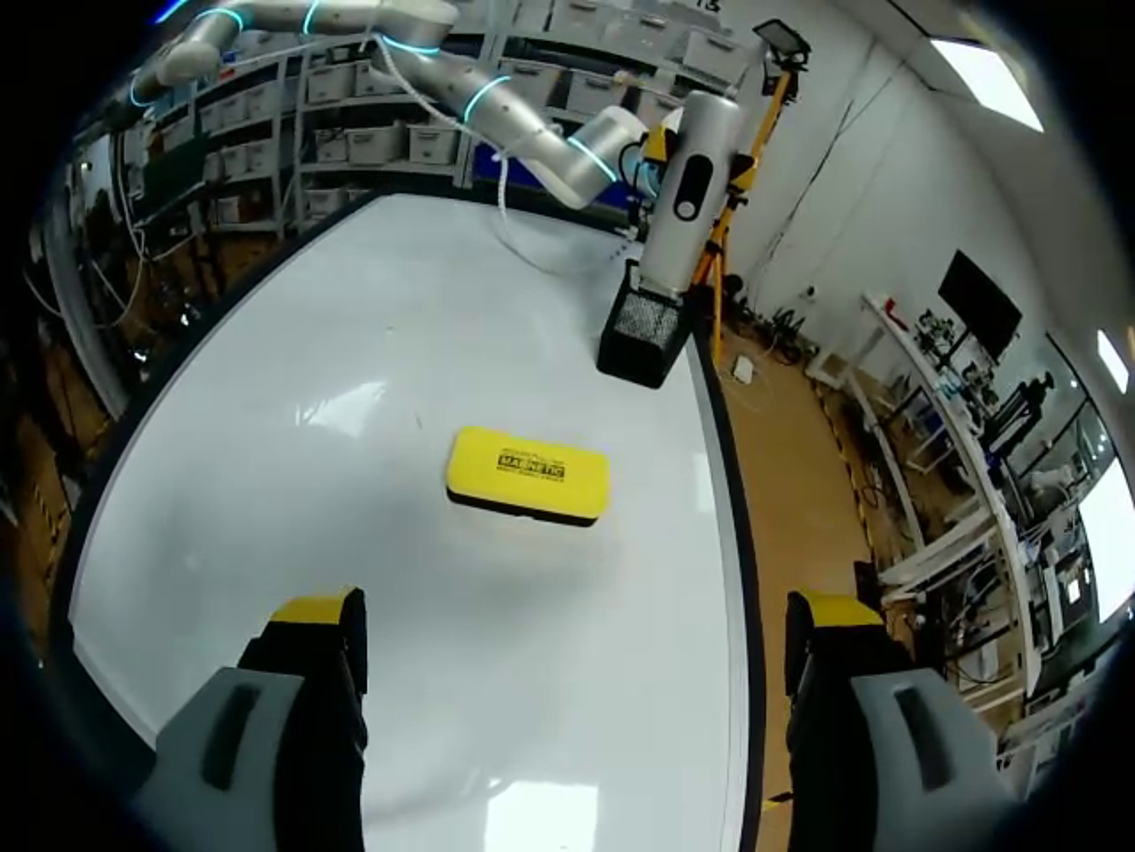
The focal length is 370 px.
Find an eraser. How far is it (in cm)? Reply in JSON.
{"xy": [527, 473], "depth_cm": 25.4}
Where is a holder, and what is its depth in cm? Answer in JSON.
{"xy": [642, 334], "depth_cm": 34.2}
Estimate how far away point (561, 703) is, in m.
0.180
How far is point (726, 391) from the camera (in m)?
1.797
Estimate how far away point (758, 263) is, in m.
2.190
